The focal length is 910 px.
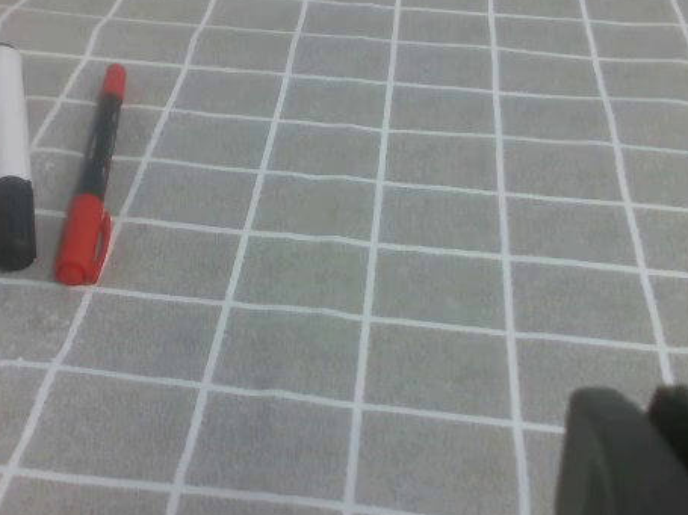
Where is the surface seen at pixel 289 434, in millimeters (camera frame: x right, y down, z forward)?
(-16, 53, 271)

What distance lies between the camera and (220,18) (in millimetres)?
470

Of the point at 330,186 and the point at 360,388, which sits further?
the point at 330,186

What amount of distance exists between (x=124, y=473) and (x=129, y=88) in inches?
8.37

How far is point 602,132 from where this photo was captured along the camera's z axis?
40.7cm

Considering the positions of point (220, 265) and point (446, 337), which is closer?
point (446, 337)

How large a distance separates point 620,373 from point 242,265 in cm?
13.3

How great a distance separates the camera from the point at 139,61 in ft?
1.421

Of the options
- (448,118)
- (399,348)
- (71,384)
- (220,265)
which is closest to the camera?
(71,384)

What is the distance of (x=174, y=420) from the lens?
0.892ft

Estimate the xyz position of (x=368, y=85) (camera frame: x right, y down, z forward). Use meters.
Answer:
(0.011, -0.080, 0.428)

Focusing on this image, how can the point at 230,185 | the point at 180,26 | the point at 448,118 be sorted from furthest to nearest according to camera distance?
the point at 180,26
the point at 448,118
the point at 230,185

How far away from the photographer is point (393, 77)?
0.435 m

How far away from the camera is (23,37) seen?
1.456 feet

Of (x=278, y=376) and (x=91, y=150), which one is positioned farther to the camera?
(x=91, y=150)

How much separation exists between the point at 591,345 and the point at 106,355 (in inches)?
6.26

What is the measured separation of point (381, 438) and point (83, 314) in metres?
0.110

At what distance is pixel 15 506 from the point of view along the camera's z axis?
24.6 cm

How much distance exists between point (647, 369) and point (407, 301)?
0.262 feet

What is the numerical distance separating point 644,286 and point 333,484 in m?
0.142

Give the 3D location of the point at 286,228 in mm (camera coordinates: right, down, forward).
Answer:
(-22, -11, 345)

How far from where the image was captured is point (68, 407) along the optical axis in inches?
10.75

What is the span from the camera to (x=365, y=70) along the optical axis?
438 mm
